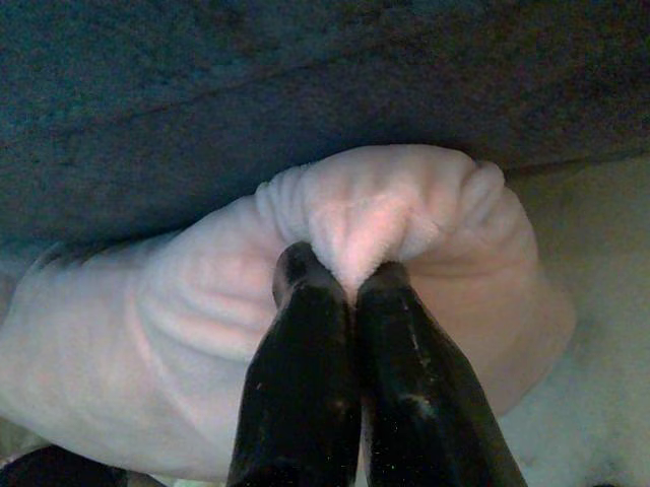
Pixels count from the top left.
Let me know the depth of the surface at x=203, y=367. I need it in centimeters. -> 13.0
What depth would a depth sensor at the camera report for the surface at x=485, y=251? I need it in centimeters. -> 11.7
camera distance: the surface at x=462, y=132 less than the surface at x=83, y=330? True or false? -> True
Range to the surface at x=467, y=200? I need it in centimeters. -> 10.4
